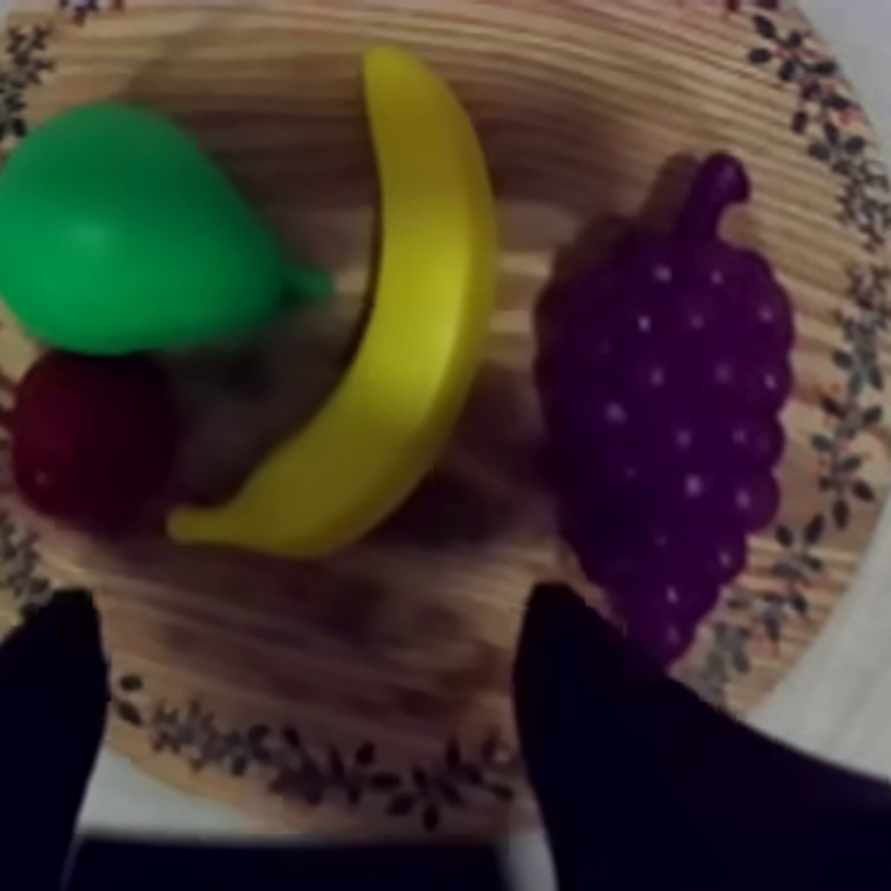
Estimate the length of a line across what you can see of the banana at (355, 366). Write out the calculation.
Real span ~ 12.7 cm
Endpoints: (276, 554), (464, 112)
Span in pixels = sqrt((464 - 276)**2 + (554 - 112)**2) = 480 px
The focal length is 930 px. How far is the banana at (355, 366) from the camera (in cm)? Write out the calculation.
Distance from the camera = focal length * real span / span in pixels = 930 * 12.7 / 480 = 24.6 cm
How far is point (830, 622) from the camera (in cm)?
25.7
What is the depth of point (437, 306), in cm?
22.1
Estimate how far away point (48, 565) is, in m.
0.27
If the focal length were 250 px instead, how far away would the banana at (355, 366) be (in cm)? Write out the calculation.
Distance from the camera = focal length * real span / span in pixels = 250 * 12.7 / 480 = 6.6 cm
